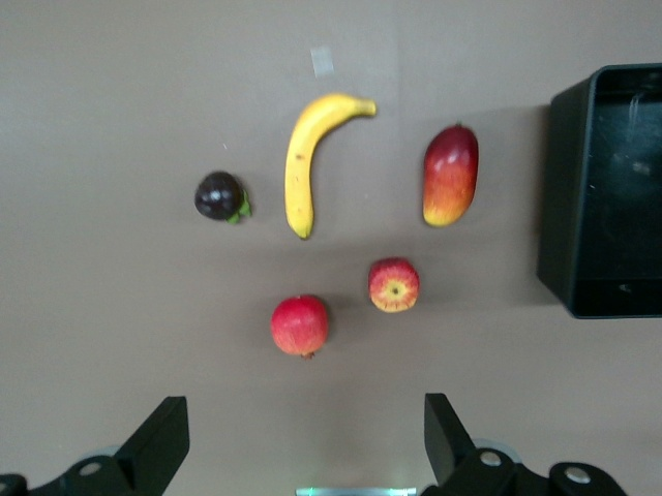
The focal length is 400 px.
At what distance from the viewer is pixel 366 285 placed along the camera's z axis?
556 mm

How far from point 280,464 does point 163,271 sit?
36.0 cm

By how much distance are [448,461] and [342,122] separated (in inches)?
17.57

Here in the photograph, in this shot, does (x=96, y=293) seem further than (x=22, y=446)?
No

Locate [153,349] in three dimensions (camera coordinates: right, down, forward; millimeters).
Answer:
(-273, 147, 603)

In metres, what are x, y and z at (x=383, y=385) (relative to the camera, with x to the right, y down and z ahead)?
(0.073, 0.198, 0.594)

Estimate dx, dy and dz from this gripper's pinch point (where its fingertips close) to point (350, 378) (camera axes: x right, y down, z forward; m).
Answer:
(0.034, 0.125, 0.430)

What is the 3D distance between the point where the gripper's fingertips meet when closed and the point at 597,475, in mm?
101

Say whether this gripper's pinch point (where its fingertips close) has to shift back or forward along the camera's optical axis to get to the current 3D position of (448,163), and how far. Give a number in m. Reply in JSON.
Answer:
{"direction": "forward", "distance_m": 0.289}

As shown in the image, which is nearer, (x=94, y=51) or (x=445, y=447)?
(x=445, y=447)

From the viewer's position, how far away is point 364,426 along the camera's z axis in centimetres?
61.4

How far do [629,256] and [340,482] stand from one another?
21.24 inches

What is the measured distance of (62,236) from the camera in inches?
22.27

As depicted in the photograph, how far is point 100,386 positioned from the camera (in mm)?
627

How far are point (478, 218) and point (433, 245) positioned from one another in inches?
2.62

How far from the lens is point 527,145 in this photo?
1.629 ft

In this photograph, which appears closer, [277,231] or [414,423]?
[277,231]

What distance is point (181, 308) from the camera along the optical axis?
0.583m

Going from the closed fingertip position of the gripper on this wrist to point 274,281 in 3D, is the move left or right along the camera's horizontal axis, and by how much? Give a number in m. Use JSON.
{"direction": "left", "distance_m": 0.073}

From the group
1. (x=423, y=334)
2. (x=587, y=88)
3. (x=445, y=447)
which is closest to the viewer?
(x=445, y=447)

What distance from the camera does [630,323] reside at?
0.546m

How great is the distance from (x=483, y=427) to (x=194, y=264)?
490 millimetres

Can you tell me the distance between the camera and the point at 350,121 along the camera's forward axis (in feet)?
1.648

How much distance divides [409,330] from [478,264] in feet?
0.435

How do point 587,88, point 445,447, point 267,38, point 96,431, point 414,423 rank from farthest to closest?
point 96,431 → point 414,423 → point 267,38 → point 587,88 → point 445,447

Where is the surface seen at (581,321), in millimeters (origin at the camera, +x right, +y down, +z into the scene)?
(342, 96, 550)

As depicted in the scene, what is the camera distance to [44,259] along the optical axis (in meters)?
0.577
